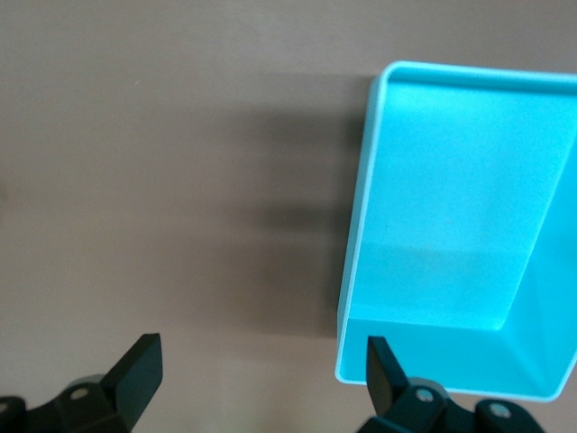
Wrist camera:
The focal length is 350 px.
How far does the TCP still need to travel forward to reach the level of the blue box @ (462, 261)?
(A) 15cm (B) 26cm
(B)
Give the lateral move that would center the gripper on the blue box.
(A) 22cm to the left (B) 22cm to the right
(B)
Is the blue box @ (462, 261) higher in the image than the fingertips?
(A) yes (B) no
(A)
